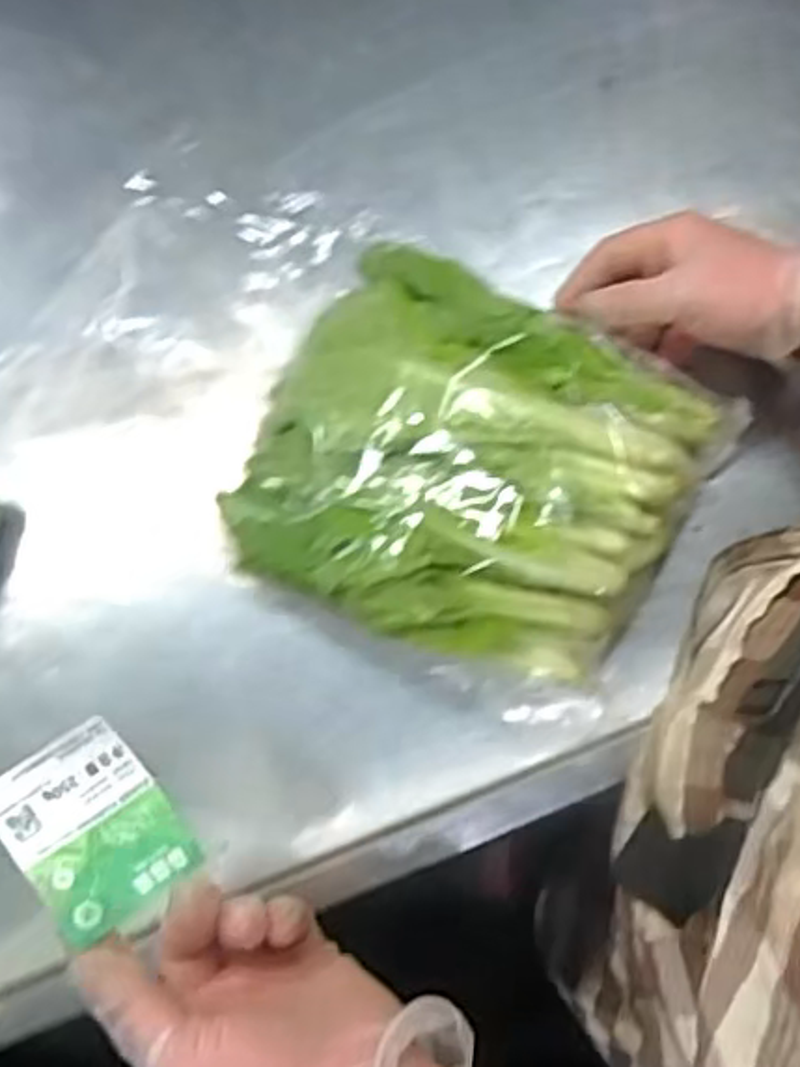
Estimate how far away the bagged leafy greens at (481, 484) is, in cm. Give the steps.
Endpoints: (282, 370), (656, 579)
Actual size ~ 22.6 cm
Size in the image = sqrt((656 - 282)**2 + (579 - 370)**2) = 428 px
Focal length ~ 1050 px
Depth = focal length * actual size / size in the image = 1050 * 22.6 / 428 = 55.4 cm
